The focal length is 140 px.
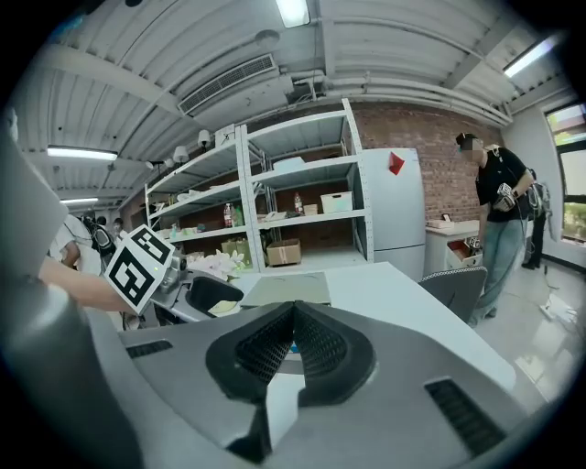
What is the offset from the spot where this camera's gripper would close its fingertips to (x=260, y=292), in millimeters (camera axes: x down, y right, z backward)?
(122, -93, -282)

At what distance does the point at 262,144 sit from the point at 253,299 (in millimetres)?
1451

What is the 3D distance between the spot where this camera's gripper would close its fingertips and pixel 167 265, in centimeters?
15.7

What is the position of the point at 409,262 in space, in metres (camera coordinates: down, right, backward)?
(0.249, 1.012, -0.992)

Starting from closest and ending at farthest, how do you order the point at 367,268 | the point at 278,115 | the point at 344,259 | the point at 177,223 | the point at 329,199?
the point at 367,268
the point at 329,199
the point at 344,259
the point at 278,115
the point at 177,223

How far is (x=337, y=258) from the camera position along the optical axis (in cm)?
122.4

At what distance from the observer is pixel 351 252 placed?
1347 mm

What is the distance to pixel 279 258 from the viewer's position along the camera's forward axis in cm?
116.8

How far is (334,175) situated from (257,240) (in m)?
1.030

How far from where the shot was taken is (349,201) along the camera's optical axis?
100.2 centimetres

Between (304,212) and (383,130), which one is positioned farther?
(383,130)

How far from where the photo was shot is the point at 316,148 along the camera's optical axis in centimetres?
150.3

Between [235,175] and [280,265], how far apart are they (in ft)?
4.766

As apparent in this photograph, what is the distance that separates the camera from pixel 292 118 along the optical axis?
5.142 feet

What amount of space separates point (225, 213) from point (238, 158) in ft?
1.787

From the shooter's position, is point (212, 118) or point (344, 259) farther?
point (212, 118)

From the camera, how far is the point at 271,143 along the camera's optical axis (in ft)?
4.191

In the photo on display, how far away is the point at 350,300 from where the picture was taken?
0.358m

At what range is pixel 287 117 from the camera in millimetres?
1576

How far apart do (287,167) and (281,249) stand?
2.230 ft

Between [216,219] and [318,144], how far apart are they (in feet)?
5.915

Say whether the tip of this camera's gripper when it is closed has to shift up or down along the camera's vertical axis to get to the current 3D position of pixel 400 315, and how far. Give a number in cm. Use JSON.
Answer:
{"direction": "down", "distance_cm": 13.9}

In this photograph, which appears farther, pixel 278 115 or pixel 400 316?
pixel 278 115

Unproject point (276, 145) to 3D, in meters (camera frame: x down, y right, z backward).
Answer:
(-0.961, -0.195, -1.340)

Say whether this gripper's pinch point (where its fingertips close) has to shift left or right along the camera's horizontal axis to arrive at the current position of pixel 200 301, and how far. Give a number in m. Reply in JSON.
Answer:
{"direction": "left", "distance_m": 0.157}

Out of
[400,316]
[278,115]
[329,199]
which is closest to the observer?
[400,316]

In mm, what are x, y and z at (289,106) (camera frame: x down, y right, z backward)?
(-1597, -54, -1372)
